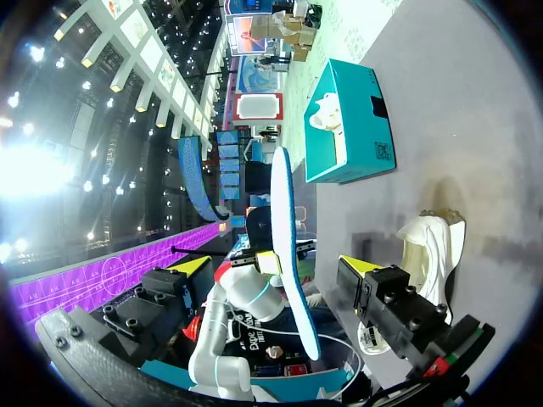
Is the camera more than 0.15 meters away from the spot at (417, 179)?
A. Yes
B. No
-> A. Yes
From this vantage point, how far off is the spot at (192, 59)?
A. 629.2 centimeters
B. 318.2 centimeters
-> A. 629.2 centimeters
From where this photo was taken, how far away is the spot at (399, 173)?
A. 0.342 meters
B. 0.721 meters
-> A. 0.342 meters
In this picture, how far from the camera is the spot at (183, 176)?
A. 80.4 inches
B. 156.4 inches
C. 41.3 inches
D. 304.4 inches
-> D. 304.4 inches
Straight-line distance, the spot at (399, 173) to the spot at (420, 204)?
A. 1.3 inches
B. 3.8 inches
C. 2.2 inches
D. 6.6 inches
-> B. 3.8 inches
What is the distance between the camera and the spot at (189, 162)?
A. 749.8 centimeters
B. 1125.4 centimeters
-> A. 749.8 centimeters
